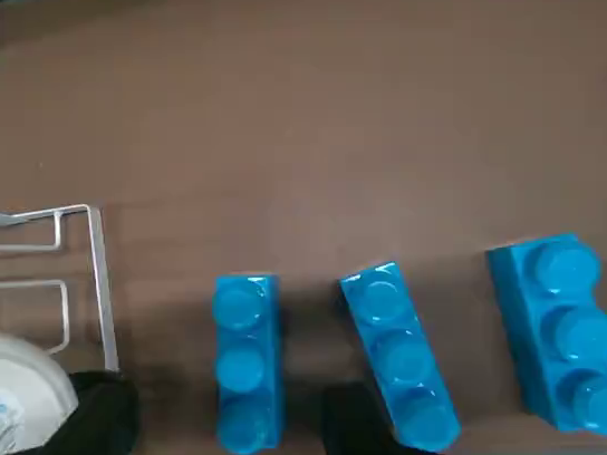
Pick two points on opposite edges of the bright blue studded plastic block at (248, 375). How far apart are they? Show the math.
True size ≈ 9.0 cm
Edge pixels: (244, 277), (252, 453)
Size in pixels = √((252 − 244)² + (453 − 277)²) = 176 px
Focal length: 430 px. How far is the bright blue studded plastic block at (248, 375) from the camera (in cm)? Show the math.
Distance from the camera = focal length × true size ÷ size in pixels = 430 × 9.0 ÷ 176 = 22.0 cm
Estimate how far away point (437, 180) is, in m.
0.261
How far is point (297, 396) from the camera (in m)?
0.268
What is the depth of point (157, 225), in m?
0.289
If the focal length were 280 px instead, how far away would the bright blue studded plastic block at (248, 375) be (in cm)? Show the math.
Distance from the camera = focal length × true size ÷ size in pixels = 280 × 9.0 ÷ 176 = 14.3 cm
